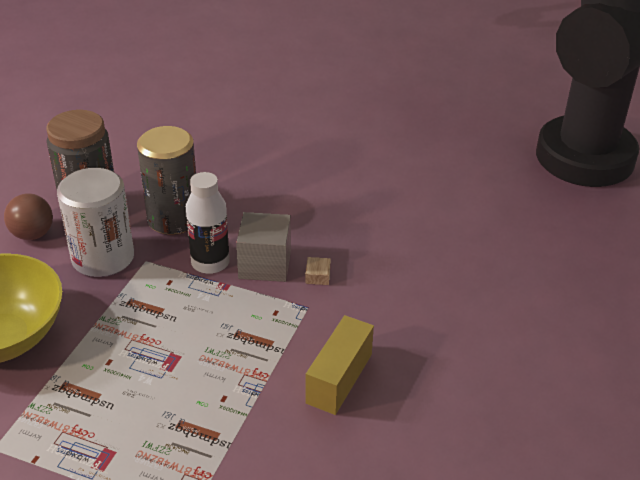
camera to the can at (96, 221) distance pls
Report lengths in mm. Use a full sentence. The can at (96, 221) lies at roughly 1019 millimetres from the camera.
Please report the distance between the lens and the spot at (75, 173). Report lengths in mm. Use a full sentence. The spot at (75, 173) lies at roughly 1047 millimetres from the camera.
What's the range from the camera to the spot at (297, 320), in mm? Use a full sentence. In camera coordinates, the spot at (297, 320) has a depth of 1026 millimetres.
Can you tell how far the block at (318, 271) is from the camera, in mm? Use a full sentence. Looking through the camera, the block at (318, 271) is about 1064 millimetres away.
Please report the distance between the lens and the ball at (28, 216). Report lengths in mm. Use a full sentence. The photo places the ball at (28, 216) at a depth of 1088 millimetres.
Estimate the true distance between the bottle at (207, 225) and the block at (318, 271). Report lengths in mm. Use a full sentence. Taking depth into account, the bottle at (207, 225) and the block at (318, 271) are 139 millimetres apart.
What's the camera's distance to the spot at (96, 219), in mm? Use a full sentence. In this image, the depth of the spot at (96, 219) is roughly 1017 millimetres.
